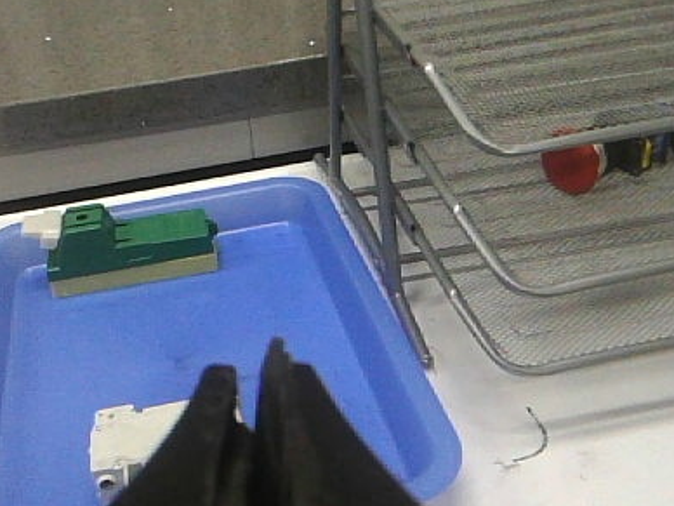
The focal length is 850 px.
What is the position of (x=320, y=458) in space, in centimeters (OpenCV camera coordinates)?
(-0.2, 2.2, 9.1)

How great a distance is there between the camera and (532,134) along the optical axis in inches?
16.30

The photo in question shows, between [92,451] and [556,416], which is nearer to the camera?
[92,451]

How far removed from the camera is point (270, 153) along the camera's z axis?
726mm

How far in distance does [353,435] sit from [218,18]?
0.73 m

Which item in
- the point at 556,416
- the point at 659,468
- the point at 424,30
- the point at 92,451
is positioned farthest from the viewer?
the point at 424,30

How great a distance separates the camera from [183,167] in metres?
0.71

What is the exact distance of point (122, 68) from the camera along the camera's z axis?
2.267ft

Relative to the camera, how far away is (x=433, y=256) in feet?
1.57

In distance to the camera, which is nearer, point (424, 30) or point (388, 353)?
point (388, 353)

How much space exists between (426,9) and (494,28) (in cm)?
5.3

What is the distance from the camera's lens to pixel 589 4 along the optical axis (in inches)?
21.98

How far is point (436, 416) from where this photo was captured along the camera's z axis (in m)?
0.43

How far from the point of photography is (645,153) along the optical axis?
484mm

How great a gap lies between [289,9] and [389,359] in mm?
433

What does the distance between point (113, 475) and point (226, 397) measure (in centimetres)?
32.0

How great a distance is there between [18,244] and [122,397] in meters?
0.17

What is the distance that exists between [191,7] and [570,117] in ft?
1.62

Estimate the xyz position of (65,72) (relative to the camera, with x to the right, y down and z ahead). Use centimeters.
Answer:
(-22.6, -15.1, 69.2)

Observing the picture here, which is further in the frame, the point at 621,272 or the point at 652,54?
the point at 652,54

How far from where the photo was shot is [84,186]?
0.70 metres

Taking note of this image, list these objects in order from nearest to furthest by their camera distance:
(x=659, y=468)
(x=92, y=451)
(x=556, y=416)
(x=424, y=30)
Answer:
(x=92, y=451) → (x=659, y=468) → (x=556, y=416) → (x=424, y=30)

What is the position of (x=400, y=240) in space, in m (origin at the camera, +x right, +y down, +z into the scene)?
(0.045, -0.009, 0.611)
